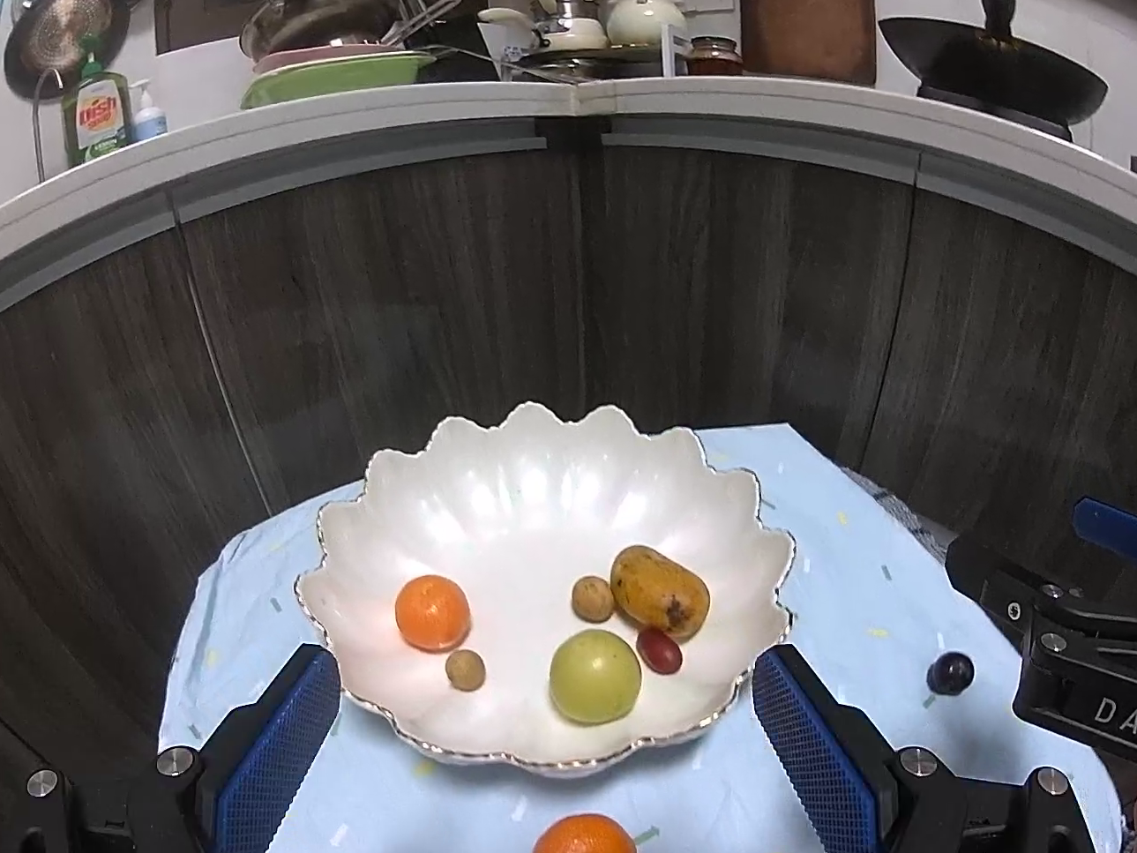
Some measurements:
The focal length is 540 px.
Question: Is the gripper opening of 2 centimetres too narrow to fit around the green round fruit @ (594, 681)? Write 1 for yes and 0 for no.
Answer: 1

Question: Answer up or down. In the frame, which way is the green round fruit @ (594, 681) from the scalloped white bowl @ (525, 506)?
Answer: down

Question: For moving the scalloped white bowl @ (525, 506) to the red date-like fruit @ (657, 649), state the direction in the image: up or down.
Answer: down

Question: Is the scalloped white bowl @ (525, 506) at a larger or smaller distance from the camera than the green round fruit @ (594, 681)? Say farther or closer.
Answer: farther

